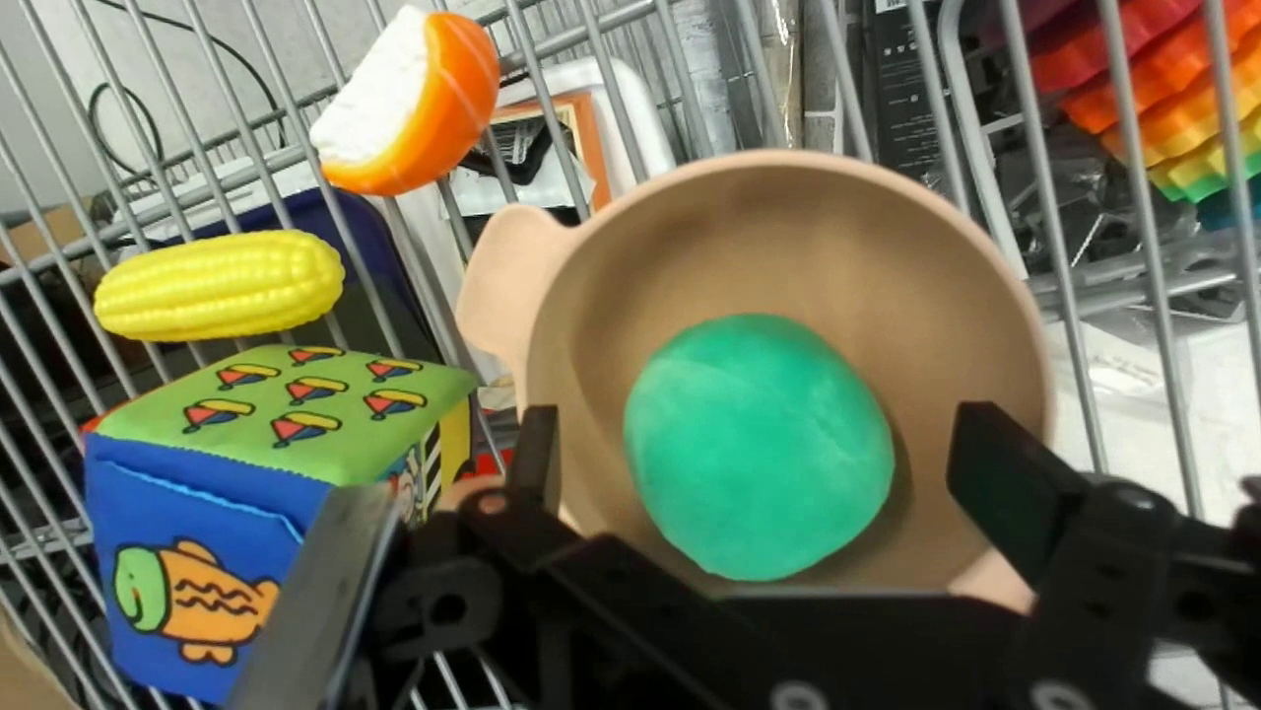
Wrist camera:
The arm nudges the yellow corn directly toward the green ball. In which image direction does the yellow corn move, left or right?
Right.
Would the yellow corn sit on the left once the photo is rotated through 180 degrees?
No.
